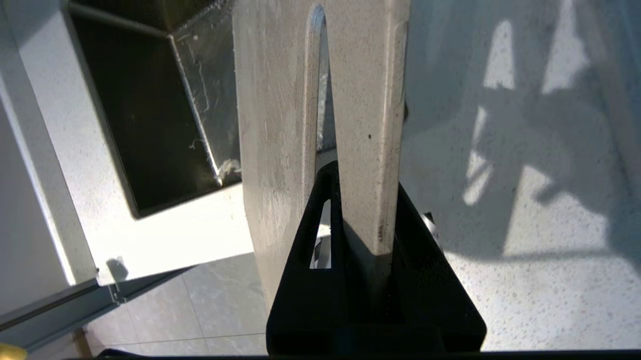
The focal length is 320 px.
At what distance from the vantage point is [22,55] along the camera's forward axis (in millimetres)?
630

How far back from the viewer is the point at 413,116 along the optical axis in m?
0.35

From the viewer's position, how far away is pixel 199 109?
74.5 cm

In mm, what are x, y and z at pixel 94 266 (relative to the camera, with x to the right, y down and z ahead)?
(-457, 173, 644)

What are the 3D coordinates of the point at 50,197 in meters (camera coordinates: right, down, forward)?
(-0.520, 0.033, 0.613)

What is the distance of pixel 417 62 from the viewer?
338mm

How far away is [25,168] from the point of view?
0.61 metres

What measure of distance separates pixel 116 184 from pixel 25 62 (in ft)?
1.07

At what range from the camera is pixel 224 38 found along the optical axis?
2.244ft

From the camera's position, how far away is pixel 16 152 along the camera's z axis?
60.1 centimetres

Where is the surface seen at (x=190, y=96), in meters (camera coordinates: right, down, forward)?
(-0.305, -0.195, 0.748)

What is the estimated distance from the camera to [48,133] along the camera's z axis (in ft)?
2.10

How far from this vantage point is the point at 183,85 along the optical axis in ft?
2.44
